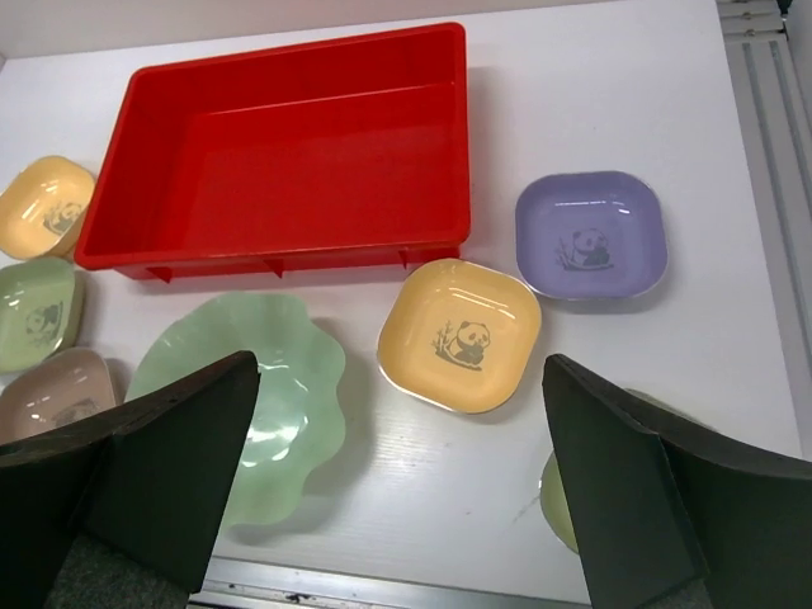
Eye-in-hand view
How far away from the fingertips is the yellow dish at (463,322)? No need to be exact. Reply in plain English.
The gap from the gripper tips to the yellow dish at (463,322) is around 37 cm.
